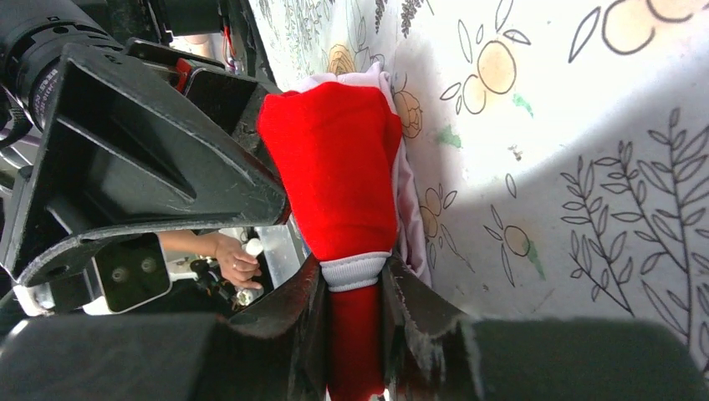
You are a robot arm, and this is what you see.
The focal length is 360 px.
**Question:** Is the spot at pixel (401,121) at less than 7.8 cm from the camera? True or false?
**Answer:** false

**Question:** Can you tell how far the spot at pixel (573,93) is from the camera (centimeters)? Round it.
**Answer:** about 7 cm

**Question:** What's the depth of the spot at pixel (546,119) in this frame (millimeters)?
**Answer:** about 76 mm

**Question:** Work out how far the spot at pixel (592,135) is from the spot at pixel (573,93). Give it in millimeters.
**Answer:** about 9 mm

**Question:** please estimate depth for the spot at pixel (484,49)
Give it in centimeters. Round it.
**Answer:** about 9 cm

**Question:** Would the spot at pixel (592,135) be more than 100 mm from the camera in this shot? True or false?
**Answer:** false

